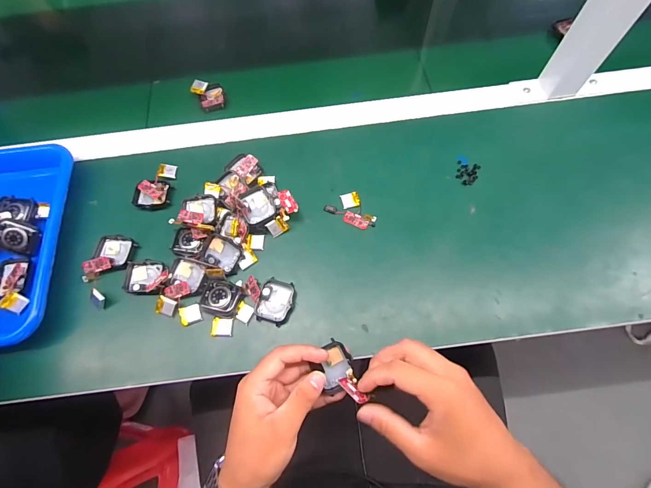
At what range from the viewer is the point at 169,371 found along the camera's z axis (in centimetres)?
35.6

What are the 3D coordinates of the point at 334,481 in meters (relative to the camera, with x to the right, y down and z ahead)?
(0.013, 0.319, 0.457)

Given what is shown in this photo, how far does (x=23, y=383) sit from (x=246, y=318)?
0.243 metres

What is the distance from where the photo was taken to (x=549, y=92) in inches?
18.02

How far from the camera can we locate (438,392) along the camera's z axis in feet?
0.859

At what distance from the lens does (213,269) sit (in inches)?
14.83

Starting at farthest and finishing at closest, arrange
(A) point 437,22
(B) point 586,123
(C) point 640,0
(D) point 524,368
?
(D) point 524,368, (A) point 437,22, (B) point 586,123, (C) point 640,0

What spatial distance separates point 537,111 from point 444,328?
32.3 centimetres

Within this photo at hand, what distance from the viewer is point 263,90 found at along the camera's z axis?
58.0 centimetres

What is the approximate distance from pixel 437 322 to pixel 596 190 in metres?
0.262

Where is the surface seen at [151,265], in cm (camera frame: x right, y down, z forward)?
(-20.2, 2.5, 39.6)

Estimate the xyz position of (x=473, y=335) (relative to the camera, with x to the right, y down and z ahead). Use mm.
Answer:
(156, 97, 360)

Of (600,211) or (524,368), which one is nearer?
(600,211)

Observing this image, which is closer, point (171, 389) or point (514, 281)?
point (514, 281)

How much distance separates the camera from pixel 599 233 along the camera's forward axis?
15.54 inches

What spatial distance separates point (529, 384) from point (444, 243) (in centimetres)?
83.4

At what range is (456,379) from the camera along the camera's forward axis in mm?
273

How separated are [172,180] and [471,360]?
529 mm

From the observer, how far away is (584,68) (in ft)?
1.394

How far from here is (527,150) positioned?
442 mm

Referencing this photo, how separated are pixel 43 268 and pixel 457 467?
450mm

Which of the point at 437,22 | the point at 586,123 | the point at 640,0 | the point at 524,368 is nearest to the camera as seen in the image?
the point at 640,0
